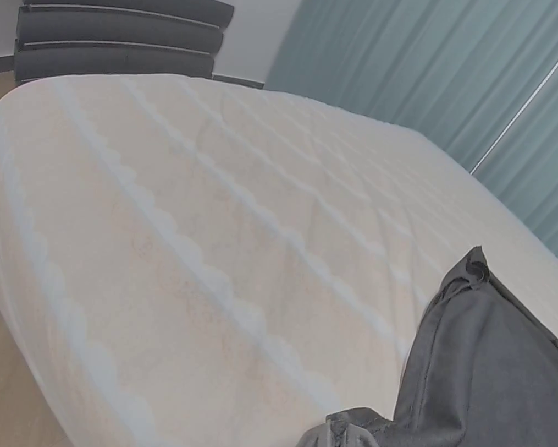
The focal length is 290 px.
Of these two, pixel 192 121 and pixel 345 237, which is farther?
pixel 192 121

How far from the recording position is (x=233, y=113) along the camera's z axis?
0.38 m

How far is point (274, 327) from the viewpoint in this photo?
155mm

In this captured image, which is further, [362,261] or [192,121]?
[192,121]

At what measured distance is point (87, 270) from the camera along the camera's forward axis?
0.14 metres

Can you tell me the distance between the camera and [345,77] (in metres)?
1.80

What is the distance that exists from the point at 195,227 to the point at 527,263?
71.2 cm

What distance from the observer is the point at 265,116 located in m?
0.42

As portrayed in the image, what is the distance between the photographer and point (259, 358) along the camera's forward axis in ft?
0.45

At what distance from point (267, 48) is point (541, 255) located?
2162 mm

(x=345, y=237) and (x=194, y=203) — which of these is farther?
(x=345, y=237)

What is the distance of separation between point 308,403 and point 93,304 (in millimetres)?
121

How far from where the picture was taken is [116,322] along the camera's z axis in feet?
0.42

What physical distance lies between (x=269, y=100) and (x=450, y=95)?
1.40 metres

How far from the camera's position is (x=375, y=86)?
1680mm

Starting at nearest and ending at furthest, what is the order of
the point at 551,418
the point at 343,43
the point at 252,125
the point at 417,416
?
the point at 417,416 < the point at 551,418 < the point at 252,125 < the point at 343,43

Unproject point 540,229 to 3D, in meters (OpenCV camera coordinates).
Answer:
(1.403, -0.039, 1.158)

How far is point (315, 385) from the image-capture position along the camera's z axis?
0.440 feet

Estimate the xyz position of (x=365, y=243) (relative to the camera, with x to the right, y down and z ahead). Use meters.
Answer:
(0.081, 0.017, 0.260)

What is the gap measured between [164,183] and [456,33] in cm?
181.6

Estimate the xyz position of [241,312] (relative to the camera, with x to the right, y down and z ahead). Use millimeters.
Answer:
(-22, 49, 156)

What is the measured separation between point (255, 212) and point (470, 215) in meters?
0.52

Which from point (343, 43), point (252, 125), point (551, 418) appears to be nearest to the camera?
point (551, 418)
